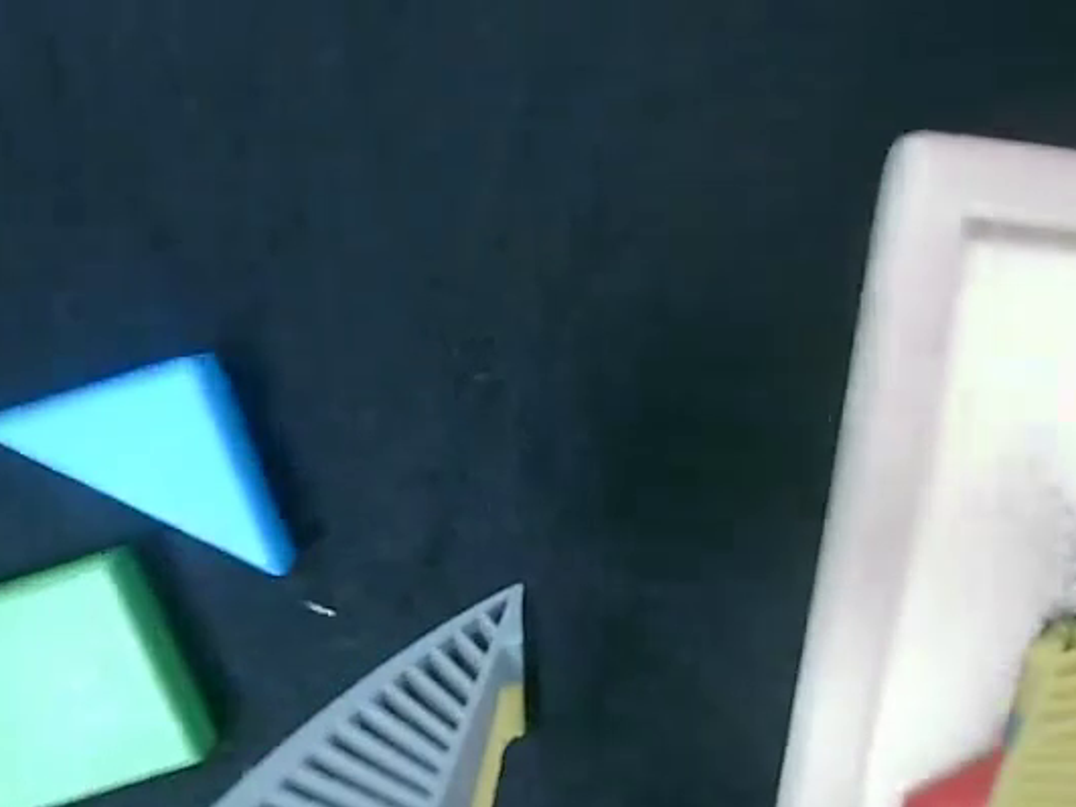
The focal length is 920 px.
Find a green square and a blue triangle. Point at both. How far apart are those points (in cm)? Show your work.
Green square: at (69, 680), depth ≈ 14.0 cm
Blue triangle: at (146, 457), depth ≈ 13.3 cm
Difference in the image plane ≈ 3.7 cm
Depth difference = 14.0 - 13.3 = 0.7 cm
Total distance = √(difference in the image plane² + depth difference²) = √(3.7² + 0.7²) = 3.8 cm
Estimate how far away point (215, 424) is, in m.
0.132
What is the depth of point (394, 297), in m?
0.136
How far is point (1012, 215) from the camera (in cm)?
12.7
